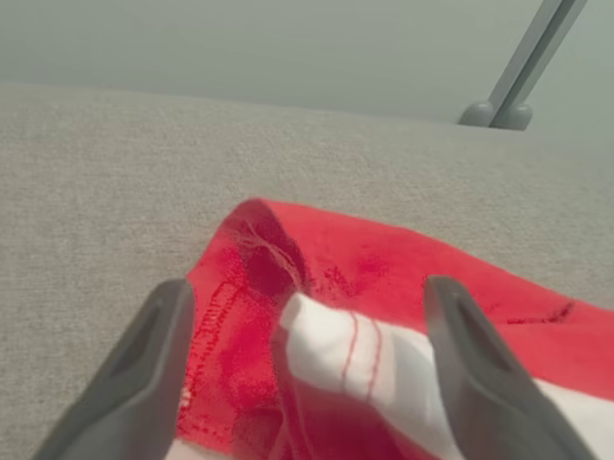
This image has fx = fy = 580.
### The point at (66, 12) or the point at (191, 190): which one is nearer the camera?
the point at (191, 190)

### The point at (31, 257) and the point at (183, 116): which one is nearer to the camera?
the point at (31, 257)

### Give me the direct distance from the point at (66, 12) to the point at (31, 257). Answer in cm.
approx. 37 cm

